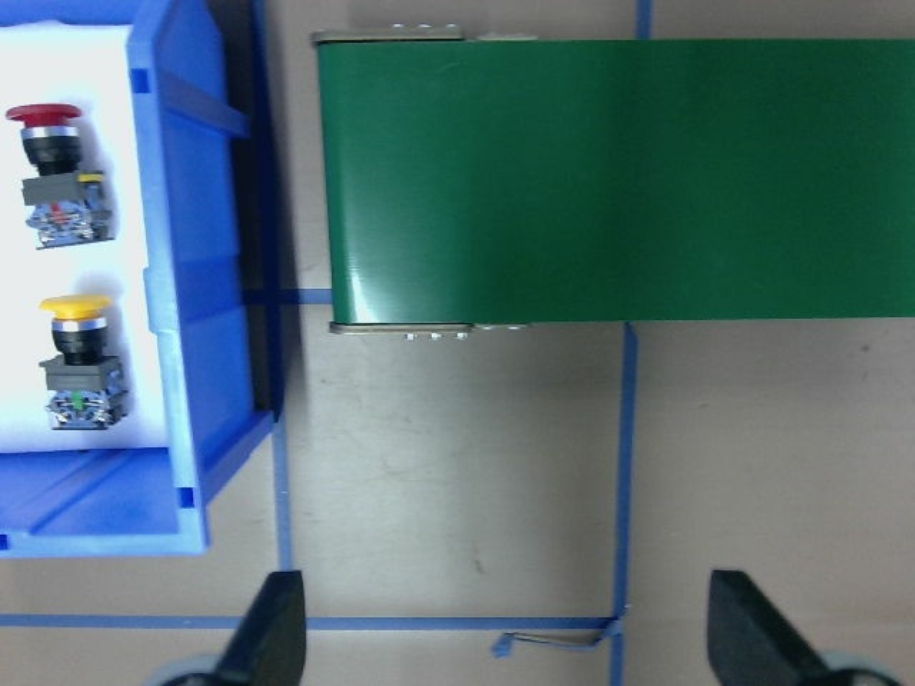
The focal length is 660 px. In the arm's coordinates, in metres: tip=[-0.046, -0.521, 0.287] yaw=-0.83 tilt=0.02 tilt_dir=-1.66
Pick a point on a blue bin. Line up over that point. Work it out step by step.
Blue bin: at (137, 500)
Where the gripper would land: (477, 375)
Offset right in the picture ≈ -0.185 m
Offset up in the picture ≈ -0.047 m
Picture right, in the arm's axes = (cos(yaw), sin(yaw)) = (cos(-0.83), sin(-0.83)) = (0.675, -0.738)
Picture up, in the arm's axes = (-sin(yaw), cos(yaw)) = (0.738, 0.675)
Move = offset right × picture right + offset up × picture up = -0.185 × (0.675, -0.738) + (-0.047) × (0.738, 0.675) = (-0.160, 0.105) m
New position = tip + move = (-0.046, -0.521) + (-0.160, 0.105) = (-0.206, -0.416) m
Distance to move = √((-0.160)² + 0.105²) = 0.191 m
Already lined up (within 0.02 m)? 0.191 ≥ 0.02, so no
